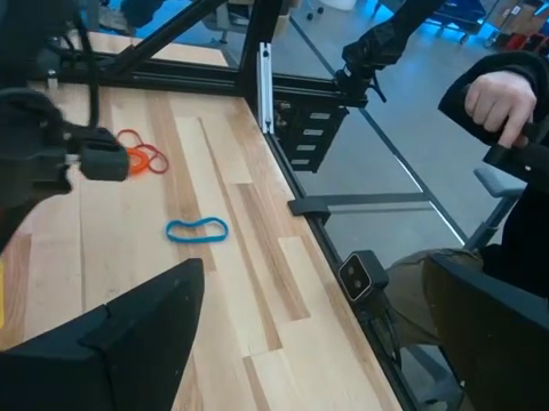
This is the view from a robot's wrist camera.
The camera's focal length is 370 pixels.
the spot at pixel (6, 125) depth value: 17 centimetres
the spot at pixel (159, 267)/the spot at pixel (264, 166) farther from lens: the spot at pixel (264, 166)
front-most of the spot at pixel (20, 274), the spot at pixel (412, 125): the spot at pixel (20, 274)
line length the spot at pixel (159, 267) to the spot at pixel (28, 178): 23 centimetres
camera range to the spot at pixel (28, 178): 17 centimetres
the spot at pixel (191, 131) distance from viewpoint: 58 centimetres
